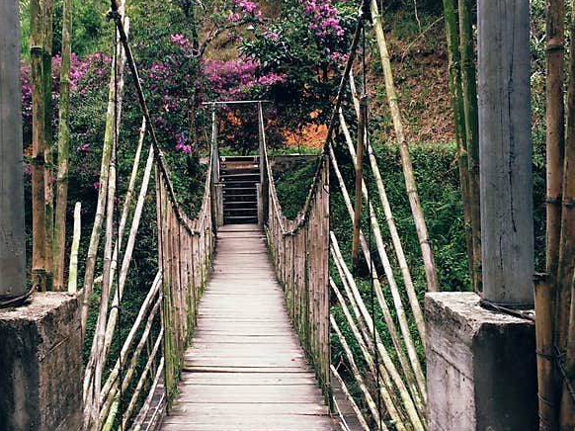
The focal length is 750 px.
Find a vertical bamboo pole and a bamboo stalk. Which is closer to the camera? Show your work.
Vertical bamboo pole: pixel (545, 390), depth ≈ 246.7 cm
Bamboo stalk: pixel (405, 155), depth ≈ 373.7 cm
Depths: 246.7 < 373.7
Closer: vertical bamboo pole
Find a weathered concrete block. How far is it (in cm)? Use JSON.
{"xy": [28, 403], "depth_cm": 261.5}
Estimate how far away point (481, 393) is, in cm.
258.0
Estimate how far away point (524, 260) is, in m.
2.67
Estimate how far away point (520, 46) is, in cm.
264.4
